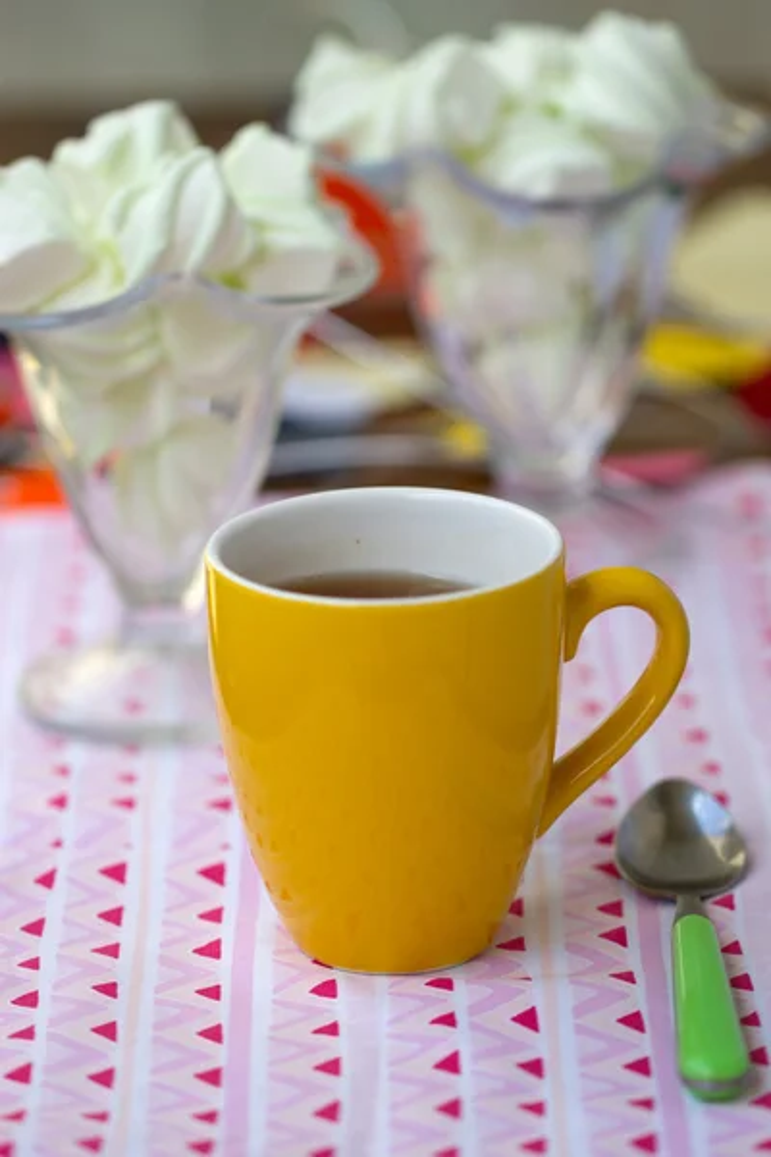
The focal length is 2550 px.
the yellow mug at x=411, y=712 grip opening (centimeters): 9
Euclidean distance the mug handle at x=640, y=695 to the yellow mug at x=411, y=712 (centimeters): 7
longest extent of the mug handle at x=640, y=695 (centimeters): 6
